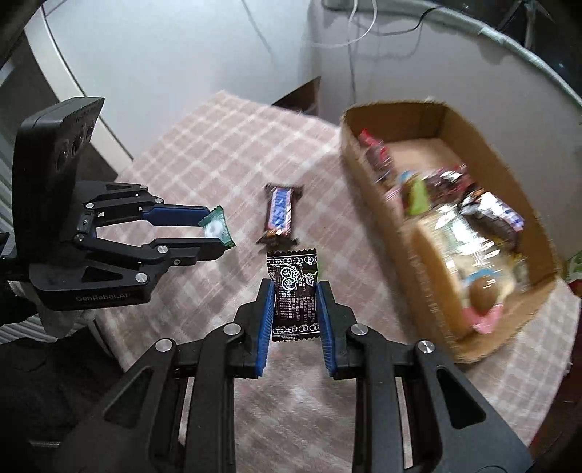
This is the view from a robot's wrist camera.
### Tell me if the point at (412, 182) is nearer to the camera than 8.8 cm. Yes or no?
No

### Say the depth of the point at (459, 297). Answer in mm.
131 mm

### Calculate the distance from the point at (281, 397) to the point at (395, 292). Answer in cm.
13.8 cm

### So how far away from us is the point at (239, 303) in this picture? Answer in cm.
19.7 cm

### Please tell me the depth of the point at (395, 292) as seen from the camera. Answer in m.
0.183 m

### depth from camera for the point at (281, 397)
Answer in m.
0.151 m

